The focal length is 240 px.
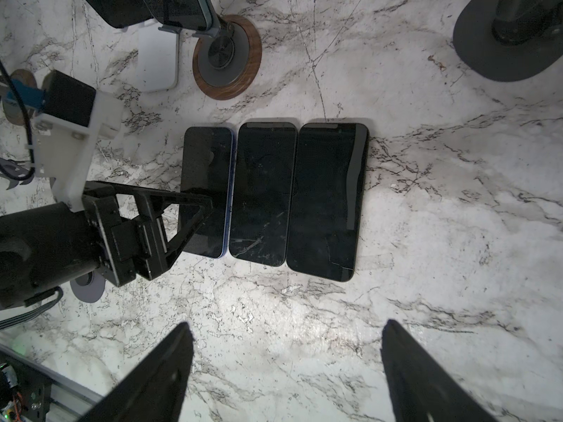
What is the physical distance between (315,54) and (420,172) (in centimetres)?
15.7

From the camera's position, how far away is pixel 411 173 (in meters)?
0.219

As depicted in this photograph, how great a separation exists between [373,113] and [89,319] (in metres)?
0.476

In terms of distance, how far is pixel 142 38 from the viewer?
1.048 feet

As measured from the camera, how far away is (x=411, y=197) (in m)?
0.220

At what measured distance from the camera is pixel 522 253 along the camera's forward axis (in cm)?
19.4

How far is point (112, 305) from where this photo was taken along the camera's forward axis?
35.2 cm

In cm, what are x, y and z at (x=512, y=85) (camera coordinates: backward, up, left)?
(-19.3, 9.8, -19.4)

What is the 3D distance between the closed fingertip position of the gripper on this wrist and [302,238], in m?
0.155

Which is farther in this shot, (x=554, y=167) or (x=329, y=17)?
(x=329, y=17)

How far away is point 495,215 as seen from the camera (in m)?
0.199

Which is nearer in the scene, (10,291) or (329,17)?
(10,291)

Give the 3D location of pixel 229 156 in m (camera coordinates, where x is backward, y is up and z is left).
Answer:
(-0.274, 0.060, 0.060)

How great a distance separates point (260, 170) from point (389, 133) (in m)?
0.135

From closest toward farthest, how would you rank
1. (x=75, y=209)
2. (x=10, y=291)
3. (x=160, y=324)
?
(x=10, y=291) < (x=75, y=209) < (x=160, y=324)

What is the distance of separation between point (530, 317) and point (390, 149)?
0.557 ft

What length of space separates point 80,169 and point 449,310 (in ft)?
1.068

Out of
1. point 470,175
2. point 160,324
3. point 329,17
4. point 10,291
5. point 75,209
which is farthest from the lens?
point 160,324

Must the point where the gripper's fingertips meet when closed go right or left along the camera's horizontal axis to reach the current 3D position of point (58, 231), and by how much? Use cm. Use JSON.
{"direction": "left", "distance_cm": 16.0}

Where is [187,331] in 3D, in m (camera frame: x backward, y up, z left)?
(-0.092, -0.043, 0.036)

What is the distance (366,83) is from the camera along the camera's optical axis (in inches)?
9.11

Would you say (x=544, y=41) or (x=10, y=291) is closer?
(x=10, y=291)

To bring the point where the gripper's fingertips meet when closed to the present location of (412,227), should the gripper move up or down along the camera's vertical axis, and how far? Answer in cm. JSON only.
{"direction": "up", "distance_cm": 3.3}

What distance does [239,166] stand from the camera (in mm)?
271

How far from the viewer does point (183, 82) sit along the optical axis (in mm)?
306

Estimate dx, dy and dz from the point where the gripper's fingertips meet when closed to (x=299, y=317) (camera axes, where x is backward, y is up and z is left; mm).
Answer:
(-162, -60, -20)

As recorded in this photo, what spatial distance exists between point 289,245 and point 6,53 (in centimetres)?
65.1
